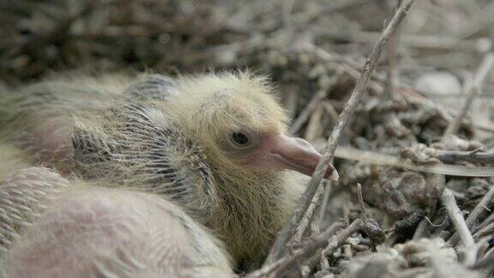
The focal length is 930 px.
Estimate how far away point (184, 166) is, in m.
0.30
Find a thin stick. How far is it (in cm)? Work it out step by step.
Position in the image: (460, 226)
Endpoints: (445, 188), (474, 262)
Apparent span = sqrt((474 - 445)^2 + (262 - 188)^2) = 79 px
Actual span ≈ 2.5 cm
Distance from the camera = focal length * actual span / apparent span = 930 * 2.5 / 79 = 29.4 cm
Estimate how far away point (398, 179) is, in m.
0.32
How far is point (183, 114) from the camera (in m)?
0.32
